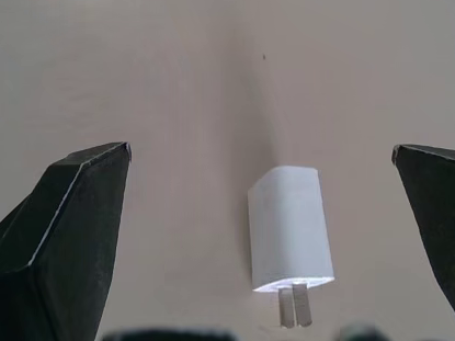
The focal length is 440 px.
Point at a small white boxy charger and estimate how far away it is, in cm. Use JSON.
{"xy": [292, 260], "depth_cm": 17.6}
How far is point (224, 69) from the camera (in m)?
0.252
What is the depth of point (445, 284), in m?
0.082
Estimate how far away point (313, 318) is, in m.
0.197
